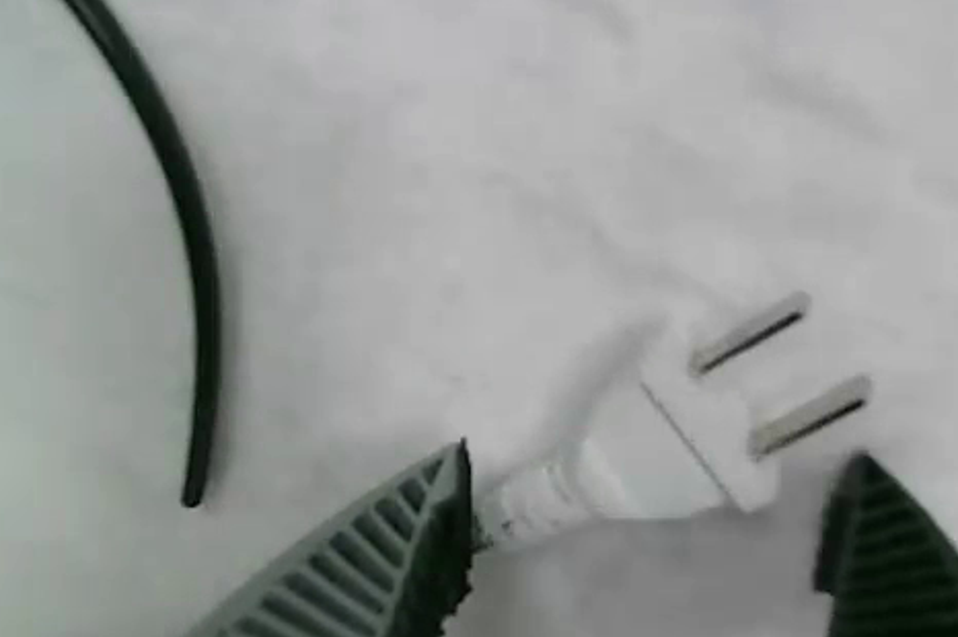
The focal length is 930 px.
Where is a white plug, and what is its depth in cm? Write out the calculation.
Location: (665, 453)
Edges: (613, 383), (722, 504)
Size in the image = sqrt((722 - 613)**2 + (504 - 383)**2) = 163 px
Real size ~ 2.1 cm
Distance = focal length * real size / size in the image = 930 * 2.1 / 163 = 12.0 cm
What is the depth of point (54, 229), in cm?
13.8
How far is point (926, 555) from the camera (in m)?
0.105
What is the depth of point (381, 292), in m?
0.134
